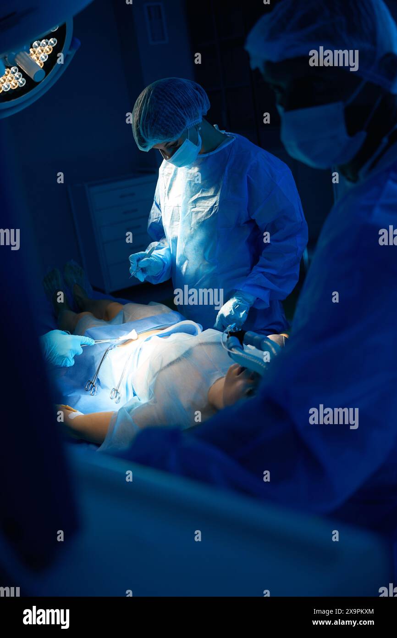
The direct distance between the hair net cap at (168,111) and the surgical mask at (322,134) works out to 2.7 ft.
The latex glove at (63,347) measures 0.3 ft across.
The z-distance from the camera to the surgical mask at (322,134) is 4.4 ft.
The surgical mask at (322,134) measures 0.5 ft across.
